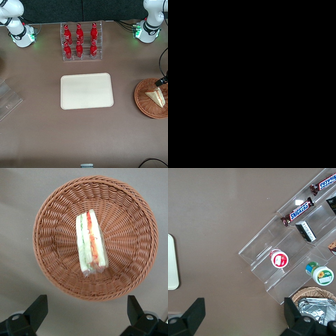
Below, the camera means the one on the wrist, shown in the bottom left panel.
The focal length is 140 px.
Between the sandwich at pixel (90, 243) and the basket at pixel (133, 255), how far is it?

14.3 cm

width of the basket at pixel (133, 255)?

29.0 cm

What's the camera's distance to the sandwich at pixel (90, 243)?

26.8 cm

